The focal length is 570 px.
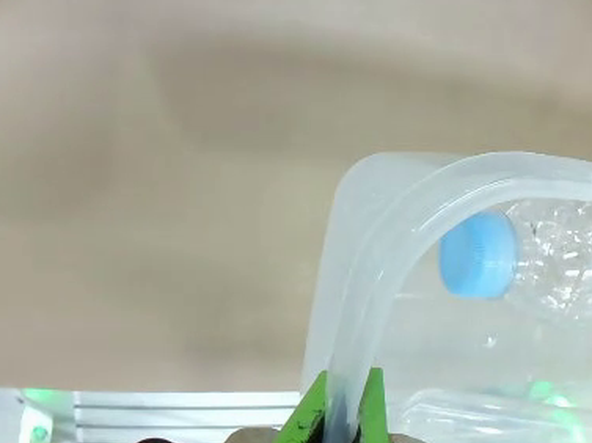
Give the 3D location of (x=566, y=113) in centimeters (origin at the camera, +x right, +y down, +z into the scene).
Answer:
(20.5, -8.5, 39.7)

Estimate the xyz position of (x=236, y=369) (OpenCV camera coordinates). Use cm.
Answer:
(-4.6, 11.3, 42.3)

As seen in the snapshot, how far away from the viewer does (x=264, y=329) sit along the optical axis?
413 mm

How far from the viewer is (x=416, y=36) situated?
351mm

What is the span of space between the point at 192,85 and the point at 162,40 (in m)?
0.03

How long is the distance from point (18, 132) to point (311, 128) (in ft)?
0.60

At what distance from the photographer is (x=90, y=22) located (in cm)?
30.4

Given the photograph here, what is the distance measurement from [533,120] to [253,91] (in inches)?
8.13

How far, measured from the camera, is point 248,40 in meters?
0.33

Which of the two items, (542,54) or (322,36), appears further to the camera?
(542,54)

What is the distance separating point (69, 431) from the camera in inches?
22.55

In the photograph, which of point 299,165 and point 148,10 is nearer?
point 148,10

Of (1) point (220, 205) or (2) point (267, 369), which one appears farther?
(2) point (267, 369)

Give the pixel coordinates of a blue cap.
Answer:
[482, 258]

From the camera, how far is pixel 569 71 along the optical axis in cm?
38.3

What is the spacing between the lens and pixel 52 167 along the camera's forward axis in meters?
0.33

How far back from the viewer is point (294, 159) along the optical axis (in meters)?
0.37

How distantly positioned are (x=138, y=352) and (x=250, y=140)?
0.17 meters
